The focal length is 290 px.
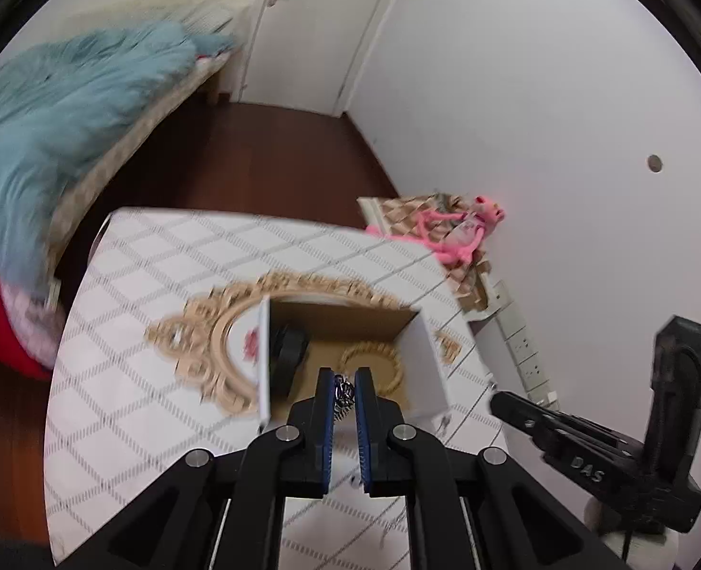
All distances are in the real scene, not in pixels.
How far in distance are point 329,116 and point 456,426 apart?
8.115ft

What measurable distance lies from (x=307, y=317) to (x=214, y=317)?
110mm

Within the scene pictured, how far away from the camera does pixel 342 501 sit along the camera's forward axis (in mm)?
229

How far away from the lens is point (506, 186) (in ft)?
2.689

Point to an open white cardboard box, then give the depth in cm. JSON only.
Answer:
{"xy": [428, 357], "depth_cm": 30.4}

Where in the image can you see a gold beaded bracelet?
(373, 364)

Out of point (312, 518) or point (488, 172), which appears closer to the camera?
point (312, 518)

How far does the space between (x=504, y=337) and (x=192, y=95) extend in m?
2.516

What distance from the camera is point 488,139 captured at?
2.860 feet

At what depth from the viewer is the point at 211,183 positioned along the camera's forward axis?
3.773ft

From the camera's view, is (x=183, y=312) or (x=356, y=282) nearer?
(x=183, y=312)

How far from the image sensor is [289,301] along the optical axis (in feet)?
0.909

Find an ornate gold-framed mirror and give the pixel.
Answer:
(211,338)

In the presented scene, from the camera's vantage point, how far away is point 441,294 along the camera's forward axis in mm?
472

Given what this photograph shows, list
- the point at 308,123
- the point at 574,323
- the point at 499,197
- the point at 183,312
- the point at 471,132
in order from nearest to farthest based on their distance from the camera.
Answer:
the point at 183,312 → the point at 574,323 → the point at 499,197 → the point at 471,132 → the point at 308,123

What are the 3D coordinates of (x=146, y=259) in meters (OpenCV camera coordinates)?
(-0.266, -0.037, 0.317)

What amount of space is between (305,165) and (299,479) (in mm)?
1619

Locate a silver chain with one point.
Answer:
(343, 397)

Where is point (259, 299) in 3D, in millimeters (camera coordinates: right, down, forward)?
(-111, 17, 346)

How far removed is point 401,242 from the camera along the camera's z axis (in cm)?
52.1

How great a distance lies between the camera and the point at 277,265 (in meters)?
0.390
